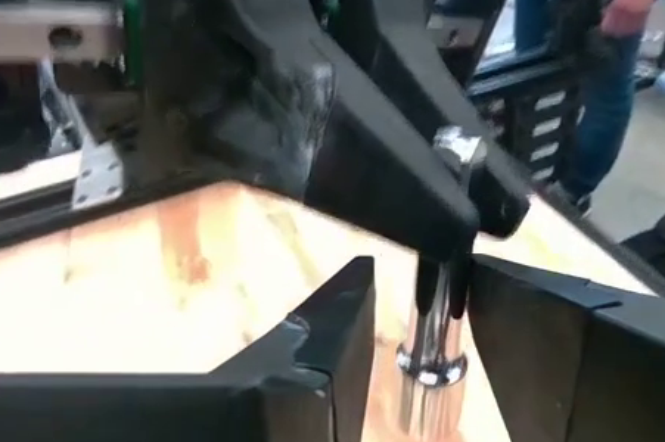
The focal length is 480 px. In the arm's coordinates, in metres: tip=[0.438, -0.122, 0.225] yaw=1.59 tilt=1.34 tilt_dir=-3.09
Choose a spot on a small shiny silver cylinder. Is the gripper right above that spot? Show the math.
Small shiny silver cylinder: at (429, 358)
Going straight down, the gripper lands at: (429, 276)
Gap right in the image ≈ -0.001 m
Gap up in the image ≈ -0.013 m
Image right, in the arm's axes = (cos(yaw), sin(yaw)) = (cos(1.59), sin(1.59)) = (-0.019, 1.000)
Image up, in the arm's axes = (-sin(yaw), cos(yaw)) = (-1.000, -0.019)
Move = gap right × image right + gap up × image up = -0.001 × (-0.019, 1.000) + (-0.013) × (-1.000, -0.019) = (0.013, -0.001) m
Target = tip + move = (0.438, -0.122) + (0.013, -0.001) = (0.451, -0.123) m
Distance to move = √(0.013² + (-0.001)²) = 0.013 m
Lined up (within 0.02 m)? 0.013 < 0.02, so yes
